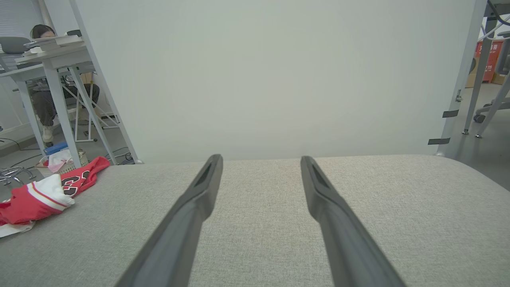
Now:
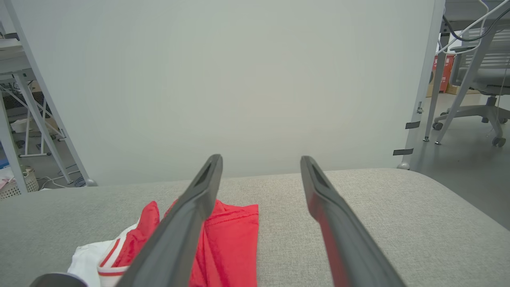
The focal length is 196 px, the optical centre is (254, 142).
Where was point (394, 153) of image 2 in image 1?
[429, 142]
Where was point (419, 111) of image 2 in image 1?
[458, 99]
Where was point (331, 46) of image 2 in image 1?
[367, 35]
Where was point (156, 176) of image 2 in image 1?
[196, 159]
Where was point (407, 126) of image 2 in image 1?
[444, 115]
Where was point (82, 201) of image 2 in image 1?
[144, 174]
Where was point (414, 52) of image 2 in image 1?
[454, 39]
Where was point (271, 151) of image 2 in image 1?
[302, 138]
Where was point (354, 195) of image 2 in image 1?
[386, 176]
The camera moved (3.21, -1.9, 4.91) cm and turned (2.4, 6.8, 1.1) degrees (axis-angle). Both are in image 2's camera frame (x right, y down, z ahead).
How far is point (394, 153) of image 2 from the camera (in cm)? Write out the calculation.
Match in image 1: (429, 142)
Lens distortion: too large to triangulate
Estimated depth ≈ 64.4 cm
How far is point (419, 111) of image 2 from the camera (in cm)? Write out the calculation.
Match in image 1: (458, 99)
Lens distortion: too large to triangulate
Estimated depth ≈ 58.2 cm
